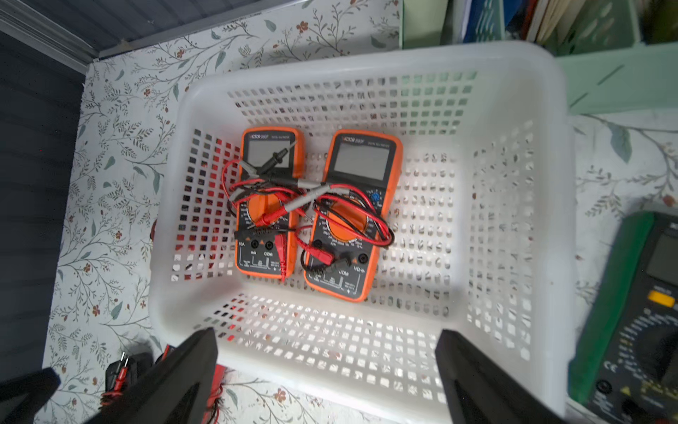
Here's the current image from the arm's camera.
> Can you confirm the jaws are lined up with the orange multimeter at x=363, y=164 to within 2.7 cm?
no
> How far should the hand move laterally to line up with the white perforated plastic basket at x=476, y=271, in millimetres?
right by 147 mm
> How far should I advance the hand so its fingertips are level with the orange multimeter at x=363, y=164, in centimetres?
20 cm
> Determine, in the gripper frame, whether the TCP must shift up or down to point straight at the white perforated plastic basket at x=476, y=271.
down
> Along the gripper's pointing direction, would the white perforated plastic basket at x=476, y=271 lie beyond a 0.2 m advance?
no
